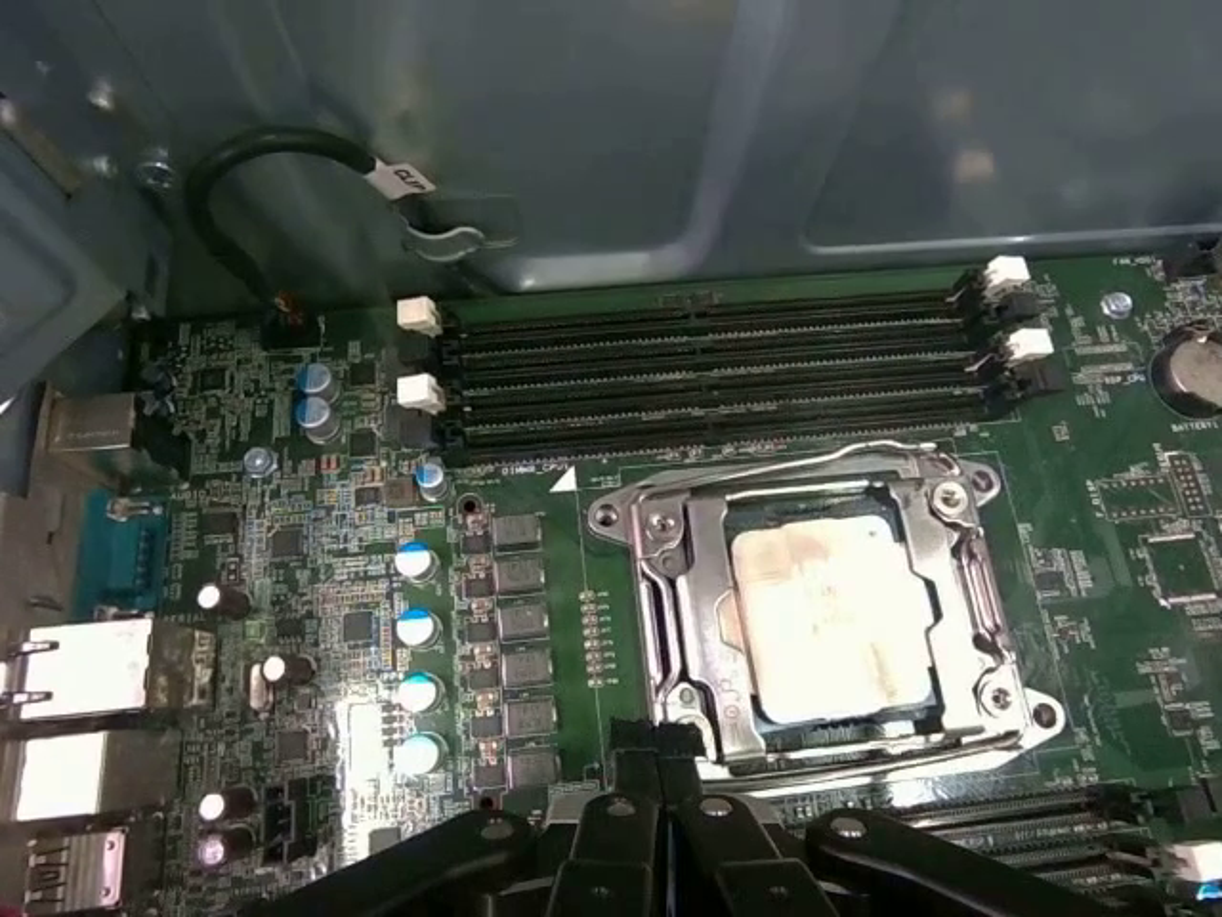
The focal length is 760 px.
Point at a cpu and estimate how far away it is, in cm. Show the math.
Pixel: (841, 621)
Opposite edges: (818, 518), (854, 718)
Size in pixels = √((854 - 818)² + (718 - 518)²) = 203 px
True size ≈ 4.5 cm
Depth = focal length × true size / size in pixels = 760 × 4.5 / 203 = 16.8 cm
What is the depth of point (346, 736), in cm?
16.6
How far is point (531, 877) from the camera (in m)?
0.108
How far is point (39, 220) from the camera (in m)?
0.122
